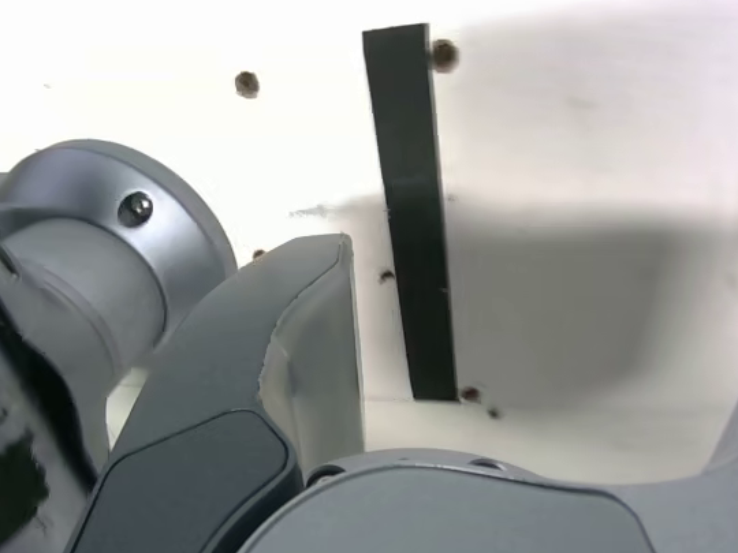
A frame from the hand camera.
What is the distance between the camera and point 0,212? approx. 0.189 m
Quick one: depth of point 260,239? approx. 0.207 m
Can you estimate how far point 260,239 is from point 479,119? approx. 0.092 m
